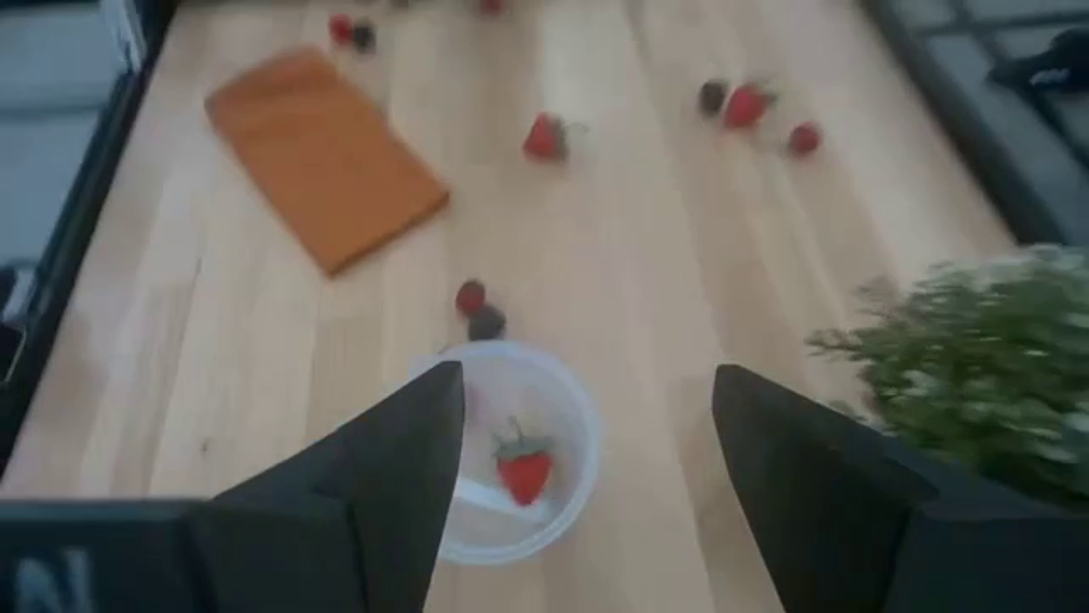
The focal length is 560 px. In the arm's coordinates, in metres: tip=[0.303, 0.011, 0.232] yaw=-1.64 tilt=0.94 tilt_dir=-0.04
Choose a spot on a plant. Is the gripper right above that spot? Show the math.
Plant: pixel (987, 365)
Going straight down, the gripper lands at: (581, 573)
Error right in the image ≈ 0.136 m
Error up in the image ≈ 0.042 m
Image right, in the arm's axes = (cos(yaw), sin(yaw)) = (cos(-1.64), sin(-1.64)) = (-0.069, -0.998)
Image up, in the arm's axes = (-sin(yaw), cos(yaw)) = (0.998, -0.069)
Move = error right · image right + error up · image up = 0.136 · (-0.069, -0.998) + 0.042 · (0.998, -0.069) = (0.033, -0.139) m
Goal = tip + move = (0.303, 0.011) + (0.033, -0.139) = (0.336, -0.128) m
Distance to move = √(0.033² + (-0.139)²) = 0.143 m
Lined up (within 0.02 m)? 0.143 ≥ 0.02, so no
